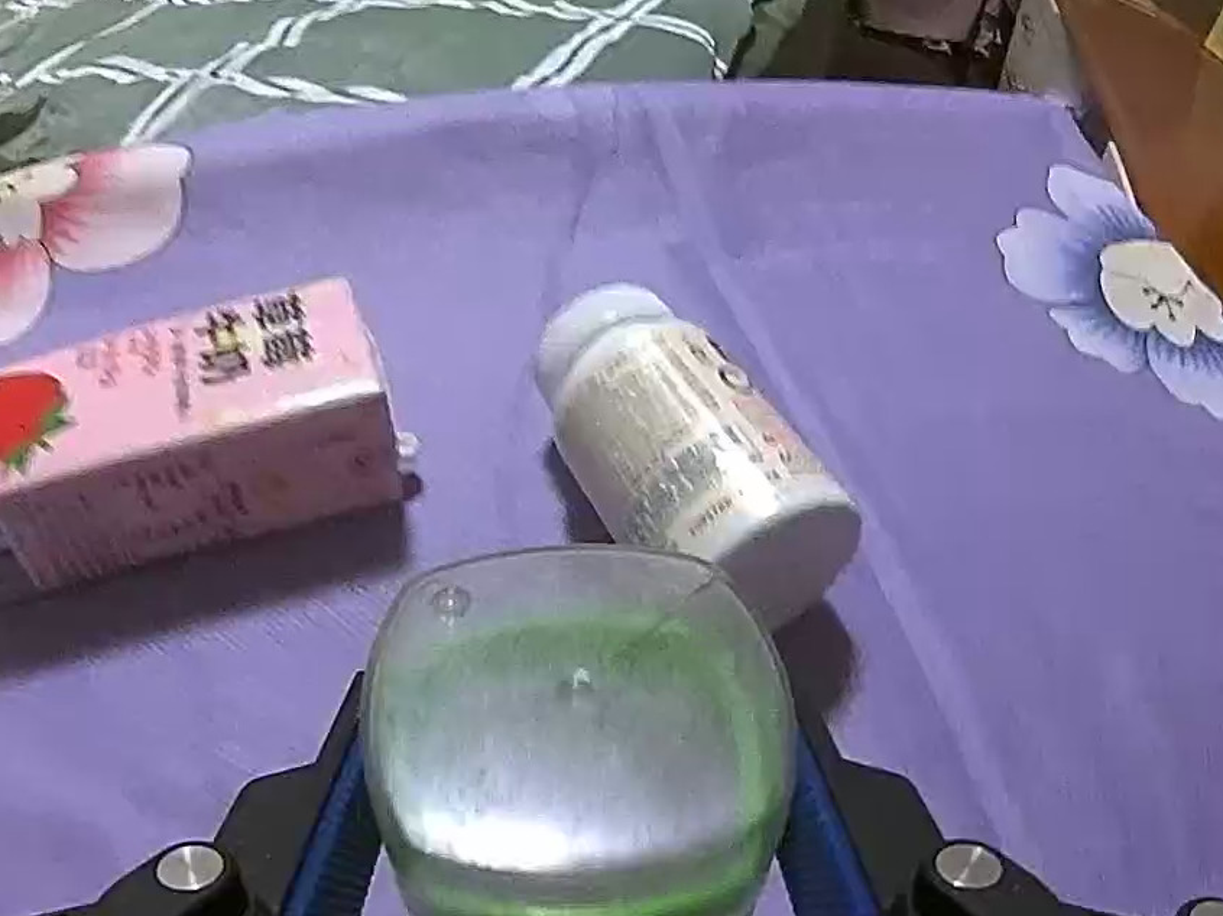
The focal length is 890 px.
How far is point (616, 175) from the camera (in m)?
0.312
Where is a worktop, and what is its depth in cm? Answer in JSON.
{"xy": [1080, 685], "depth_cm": 19.1}
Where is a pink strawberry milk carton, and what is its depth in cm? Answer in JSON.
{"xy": [151, 445], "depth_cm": 18.4}
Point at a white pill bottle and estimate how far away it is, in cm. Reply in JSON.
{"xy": [693, 445], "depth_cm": 18.0}
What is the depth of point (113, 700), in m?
0.183
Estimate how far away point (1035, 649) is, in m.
0.198
